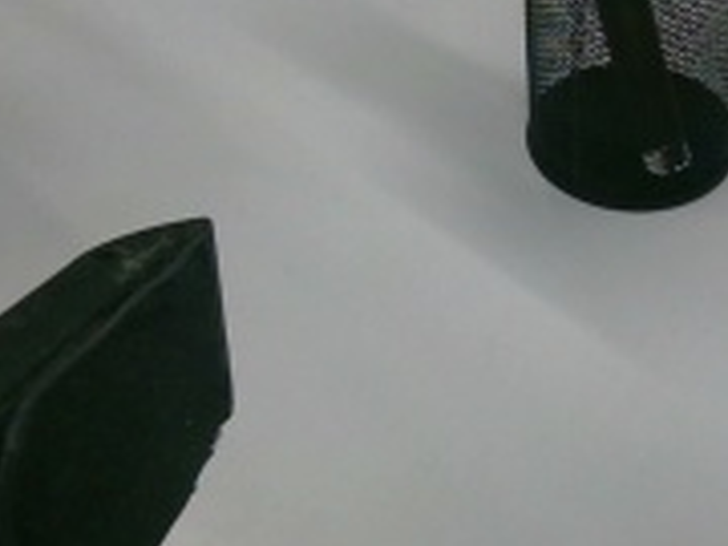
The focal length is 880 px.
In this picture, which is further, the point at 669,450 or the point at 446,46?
the point at 446,46

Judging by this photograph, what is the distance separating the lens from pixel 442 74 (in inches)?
14.90

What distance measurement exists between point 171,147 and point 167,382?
30.0 centimetres

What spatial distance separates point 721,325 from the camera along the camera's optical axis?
0.892 ft

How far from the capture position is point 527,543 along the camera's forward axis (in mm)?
239

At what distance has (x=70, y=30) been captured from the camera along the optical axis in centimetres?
43.5

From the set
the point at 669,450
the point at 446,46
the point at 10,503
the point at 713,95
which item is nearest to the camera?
the point at 10,503

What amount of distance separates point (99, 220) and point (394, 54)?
0.140 meters

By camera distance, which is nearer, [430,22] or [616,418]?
[616,418]

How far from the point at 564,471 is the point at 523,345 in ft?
0.148

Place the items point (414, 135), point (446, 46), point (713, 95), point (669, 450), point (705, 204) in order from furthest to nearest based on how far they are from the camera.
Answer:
point (446, 46), point (414, 135), point (705, 204), point (713, 95), point (669, 450)

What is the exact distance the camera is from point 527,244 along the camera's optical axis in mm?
308

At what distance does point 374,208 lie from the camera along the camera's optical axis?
332 mm

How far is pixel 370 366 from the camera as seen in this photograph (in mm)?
286

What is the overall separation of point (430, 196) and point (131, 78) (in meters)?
0.154

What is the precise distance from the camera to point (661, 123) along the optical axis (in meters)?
0.281

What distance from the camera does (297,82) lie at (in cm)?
38.7

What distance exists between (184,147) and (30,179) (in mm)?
57

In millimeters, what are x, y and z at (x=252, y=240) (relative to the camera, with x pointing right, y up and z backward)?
(-38, 12, -330)

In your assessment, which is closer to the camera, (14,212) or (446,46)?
(14,212)

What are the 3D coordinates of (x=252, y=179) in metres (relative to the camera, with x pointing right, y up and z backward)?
(-0.041, 0.036, -0.351)

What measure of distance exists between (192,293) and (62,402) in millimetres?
19

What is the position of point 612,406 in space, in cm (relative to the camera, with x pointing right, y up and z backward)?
(7.5, -4.1, -26.1)
